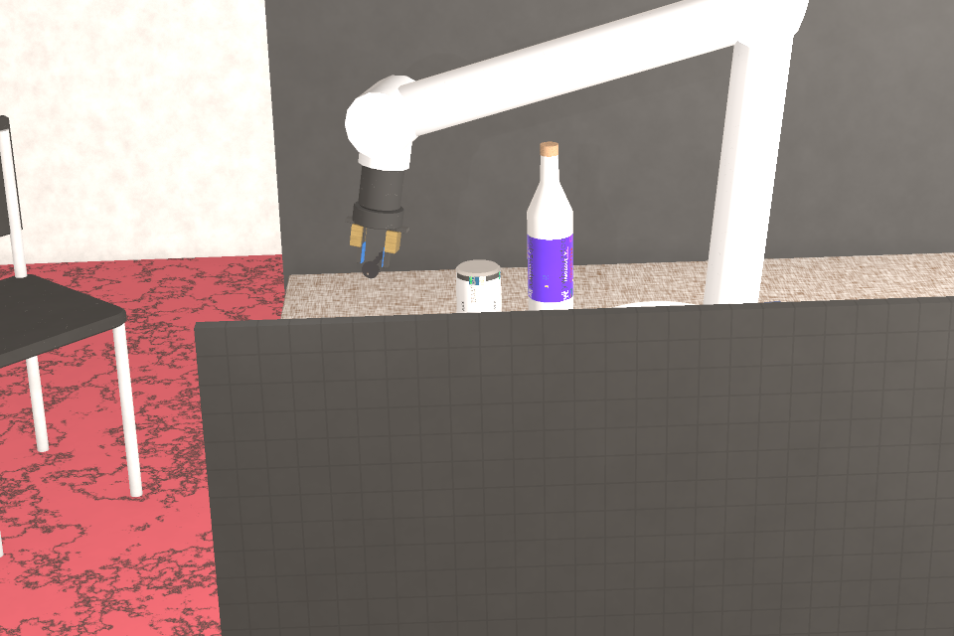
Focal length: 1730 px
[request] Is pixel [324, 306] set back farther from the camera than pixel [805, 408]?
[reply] yep
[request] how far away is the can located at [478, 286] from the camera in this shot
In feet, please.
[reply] 9.2 ft
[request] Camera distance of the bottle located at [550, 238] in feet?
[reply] 9.3 ft
